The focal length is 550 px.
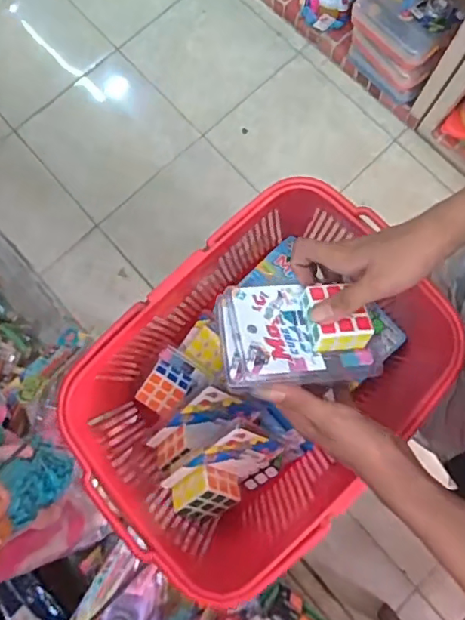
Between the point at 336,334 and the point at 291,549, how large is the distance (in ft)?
0.770

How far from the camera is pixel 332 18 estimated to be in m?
1.358

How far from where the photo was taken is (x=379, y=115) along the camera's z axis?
1.475 metres

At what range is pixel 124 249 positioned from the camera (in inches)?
58.39

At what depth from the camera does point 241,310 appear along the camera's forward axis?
1.703 feet

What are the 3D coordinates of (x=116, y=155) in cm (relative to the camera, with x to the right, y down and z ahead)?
(-33.8, -46.8, 153.7)

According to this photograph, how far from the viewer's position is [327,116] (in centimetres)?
148.4

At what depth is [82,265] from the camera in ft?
4.854

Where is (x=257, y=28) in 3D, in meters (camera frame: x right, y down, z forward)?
(0.076, -0.864, 1.503)

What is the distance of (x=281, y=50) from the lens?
1.497 metres

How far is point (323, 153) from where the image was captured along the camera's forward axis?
1500mm

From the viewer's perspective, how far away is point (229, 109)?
1532 millimetres

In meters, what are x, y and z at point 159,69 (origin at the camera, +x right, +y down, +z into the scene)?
(-0.220, -0.737, 1.530)

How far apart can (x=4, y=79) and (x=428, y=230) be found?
1.476m
